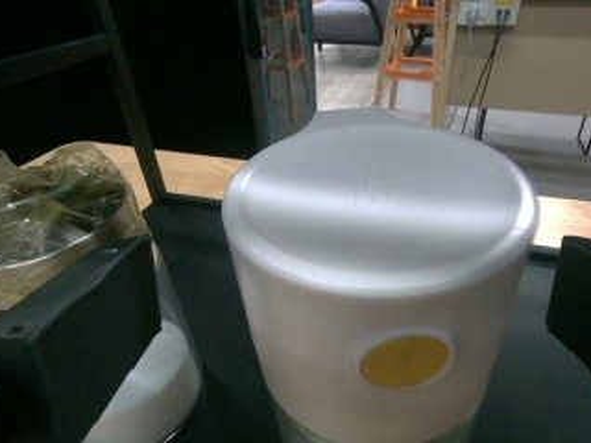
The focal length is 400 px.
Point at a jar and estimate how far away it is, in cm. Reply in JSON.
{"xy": [381, 277], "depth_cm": 5.9}
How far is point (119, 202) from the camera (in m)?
0.124
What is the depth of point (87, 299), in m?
0.066
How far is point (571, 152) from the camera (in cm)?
181.4
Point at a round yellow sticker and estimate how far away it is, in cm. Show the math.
Position in the image: (407, 360)
Edges: (362, 362), (446, 362)
Size in pixels = 446 - 362 = 84 px
Actual size ≈ 1.4 cm
Depth = focal length * actual size / size in pixels = 400 * 1.4 / 84 = 6.7 cm
